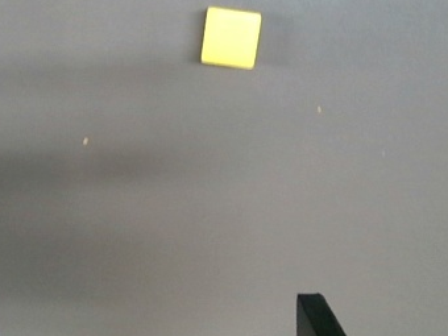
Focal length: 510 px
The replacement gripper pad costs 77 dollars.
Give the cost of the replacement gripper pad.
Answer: 77 dollars
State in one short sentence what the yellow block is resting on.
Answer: The yellow block is on a plain grey surface.
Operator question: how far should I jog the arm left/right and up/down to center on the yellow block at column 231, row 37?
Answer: Right 6.0 cm, up 9.9 cm.
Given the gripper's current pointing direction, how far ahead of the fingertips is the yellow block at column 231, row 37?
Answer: Around 32.0 cm.
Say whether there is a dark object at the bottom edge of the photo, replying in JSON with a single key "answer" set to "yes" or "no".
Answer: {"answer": "yes"}
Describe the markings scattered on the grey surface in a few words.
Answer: a few small pale specks
